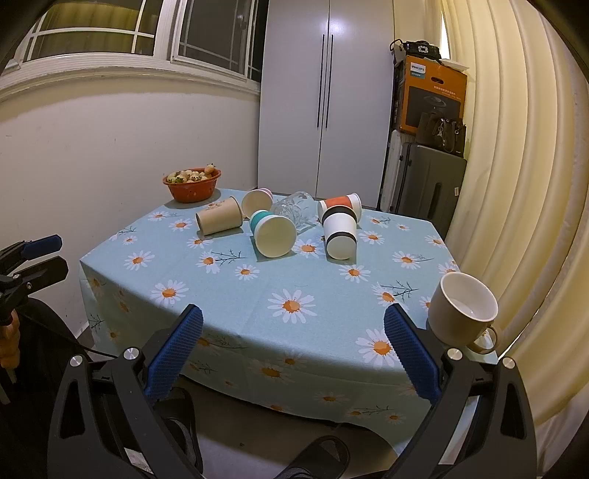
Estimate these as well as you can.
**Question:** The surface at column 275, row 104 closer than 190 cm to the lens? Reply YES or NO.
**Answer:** YES

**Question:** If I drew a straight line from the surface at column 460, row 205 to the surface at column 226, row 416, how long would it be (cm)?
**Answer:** approximately 143.8 cm

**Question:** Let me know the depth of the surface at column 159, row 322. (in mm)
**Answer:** approximately 299 mm

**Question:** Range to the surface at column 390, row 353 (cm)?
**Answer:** approximately 23.3 cm

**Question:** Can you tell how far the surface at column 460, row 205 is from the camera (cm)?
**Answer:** approximately 100.9 cm

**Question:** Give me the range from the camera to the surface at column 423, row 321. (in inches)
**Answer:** approximately 10.8 in

